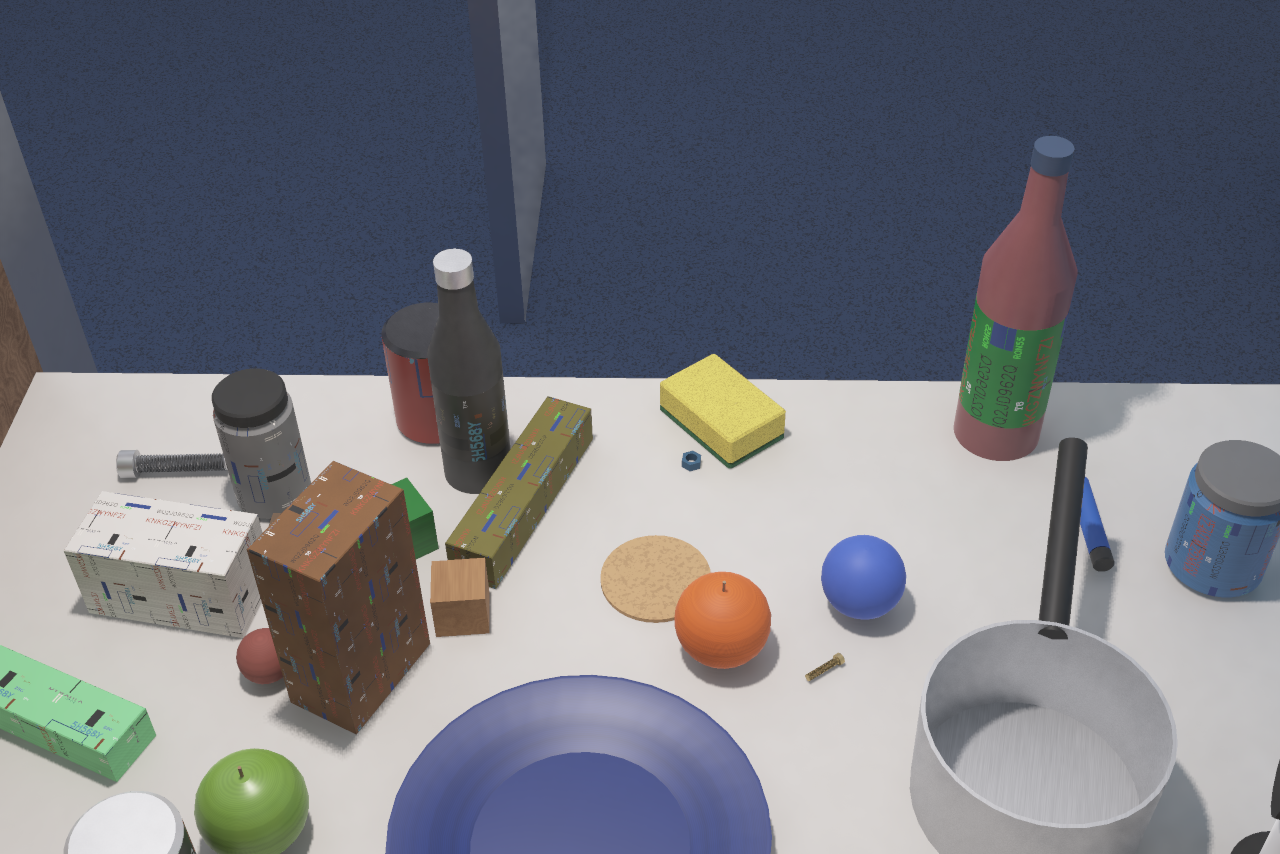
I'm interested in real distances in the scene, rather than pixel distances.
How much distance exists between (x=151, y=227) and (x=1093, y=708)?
2408 mm

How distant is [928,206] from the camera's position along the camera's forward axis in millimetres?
3064

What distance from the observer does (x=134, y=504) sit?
3.987 feet

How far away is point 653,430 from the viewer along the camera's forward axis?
1379 millimetres

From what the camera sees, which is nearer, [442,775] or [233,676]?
[442,775]

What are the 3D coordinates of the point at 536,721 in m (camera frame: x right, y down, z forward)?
(-0.077, 0.219, 1.136)

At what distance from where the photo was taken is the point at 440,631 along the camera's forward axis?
120.7cm

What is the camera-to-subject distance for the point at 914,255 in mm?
2949

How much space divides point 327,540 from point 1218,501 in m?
0.67

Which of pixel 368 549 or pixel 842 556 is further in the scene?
pixel 842 556

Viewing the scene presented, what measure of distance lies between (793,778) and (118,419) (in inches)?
27.83

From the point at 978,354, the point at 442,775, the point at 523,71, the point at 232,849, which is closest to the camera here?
the point at 232,849

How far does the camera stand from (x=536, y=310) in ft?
9.33

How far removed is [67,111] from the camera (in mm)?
3367

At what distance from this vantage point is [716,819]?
107.7 centimetres

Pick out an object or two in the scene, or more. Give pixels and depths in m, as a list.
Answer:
- nut (689, 457): 1.348 m
- bolt (826, 666): 1.177 m

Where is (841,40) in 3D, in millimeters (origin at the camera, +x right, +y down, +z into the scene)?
(467, -896, 3542)

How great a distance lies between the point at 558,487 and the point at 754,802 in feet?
1.17
